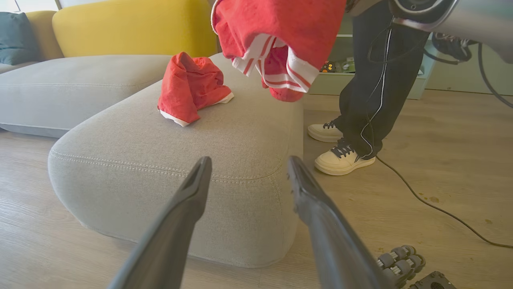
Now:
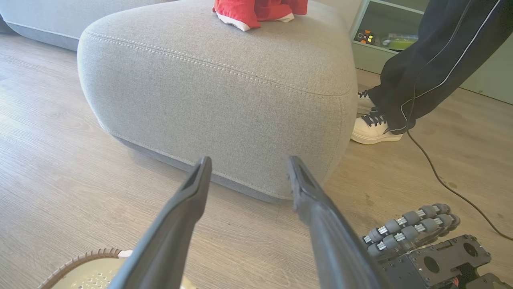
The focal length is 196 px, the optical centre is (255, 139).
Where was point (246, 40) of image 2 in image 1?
[185, 138]
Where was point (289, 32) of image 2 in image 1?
[227, 115]
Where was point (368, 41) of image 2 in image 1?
[329, 69]
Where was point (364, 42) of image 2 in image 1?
[325, 71]
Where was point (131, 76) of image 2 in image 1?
[93, 186]
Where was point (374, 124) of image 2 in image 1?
[343, 155]
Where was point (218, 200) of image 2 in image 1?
[200, 273]
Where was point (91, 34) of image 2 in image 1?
[55, 154]
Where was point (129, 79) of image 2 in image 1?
[92, 189]
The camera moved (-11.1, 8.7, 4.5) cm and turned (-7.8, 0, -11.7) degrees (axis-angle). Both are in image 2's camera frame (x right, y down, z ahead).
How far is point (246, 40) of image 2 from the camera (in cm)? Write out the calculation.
Same point in image 1: (185, 138)
Lens distortion: small
With the camera's turn undone = (185, 138) rotated by (7.8, 0, 11.7) degrees = (188, 97)
Parallax in x = 188 - 246 = -58 px
Pixels from centre = 188 - 255 = -67 px
Depth = (focal length * move right - pixels from centre * move ahead) / parallax = (196 * (-11.1) - (-67) * 4.5) / (-58) = (-2175.6 - (-301.5)) / (-58) = -1874.1 / (-58) = 32.3 cm
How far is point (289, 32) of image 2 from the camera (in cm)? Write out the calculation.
Same point in image 1: (227, 115)
Lens distortion: small
With the camera's turn undone = (227, 115) rotated by (7.8, 0, 11.7) degrees = (235, 82)
Parallax in x = 235 - 289 = -54 px
Pixels from centre = 235 - 255 = -20 px
Depth = (focal length * move right - pixels from centre * move ahead) / parallax = (196 * (-11.1) - (-20) * 4.5) / (-54) = (-2175.6 - (-90)) / (-54) = -2085.6 / (-54) = 38.6 cm
